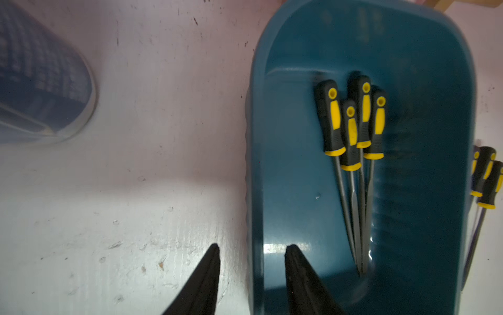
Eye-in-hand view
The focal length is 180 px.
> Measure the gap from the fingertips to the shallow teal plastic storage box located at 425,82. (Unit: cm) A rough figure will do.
18 cm
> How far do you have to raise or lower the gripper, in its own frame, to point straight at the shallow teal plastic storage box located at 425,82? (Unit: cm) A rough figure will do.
7 cm up
